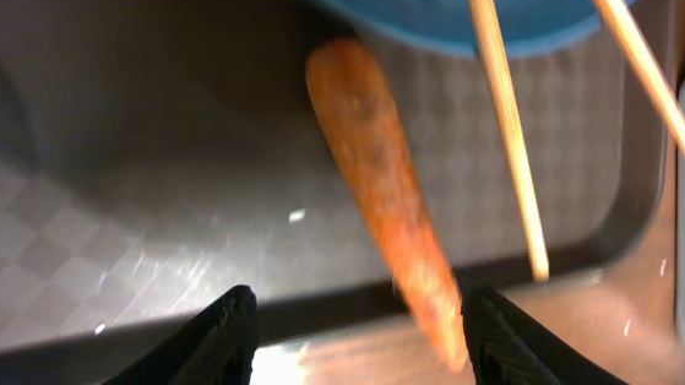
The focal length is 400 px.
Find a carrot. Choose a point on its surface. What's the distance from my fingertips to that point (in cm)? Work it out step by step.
Where the fingertips would meet: at (353, 306), depth ≈ 9.5 cm
Carrot: at (355, 108), depth ≈ 13.1 cm
Ahead = object depth − fingertip depth = 13.1 − 9.5 = 3.6 cm
Right of the fingertips ≈ 0.1 cm
Down from the fingertips ≈ -5.2 cm
Straight-line distance = √(ahead² + right² + down²) = √(3.6² + 0.1² + (-5.2)²) = 6.3 cm
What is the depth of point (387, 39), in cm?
16.0
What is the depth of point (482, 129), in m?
0.179
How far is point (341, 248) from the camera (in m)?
0.163
